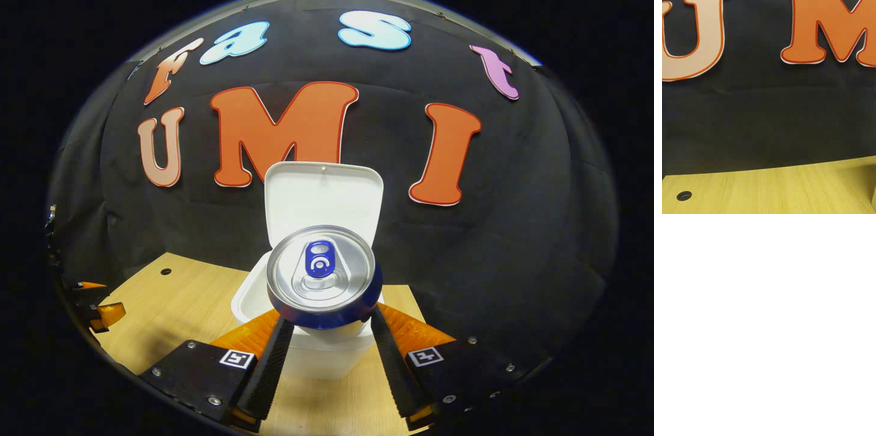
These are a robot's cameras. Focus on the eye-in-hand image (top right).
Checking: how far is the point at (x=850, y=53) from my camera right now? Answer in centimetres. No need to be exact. 48
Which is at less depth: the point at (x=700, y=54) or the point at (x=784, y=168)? point at (x=700, y=54)
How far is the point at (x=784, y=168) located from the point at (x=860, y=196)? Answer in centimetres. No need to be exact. 27
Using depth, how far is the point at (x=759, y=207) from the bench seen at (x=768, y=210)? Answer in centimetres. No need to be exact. 3
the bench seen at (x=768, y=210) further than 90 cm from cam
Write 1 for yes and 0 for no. 0
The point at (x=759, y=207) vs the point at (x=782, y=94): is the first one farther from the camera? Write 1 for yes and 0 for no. 0
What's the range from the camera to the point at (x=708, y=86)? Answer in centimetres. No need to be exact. 50
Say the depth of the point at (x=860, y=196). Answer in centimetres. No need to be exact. 43
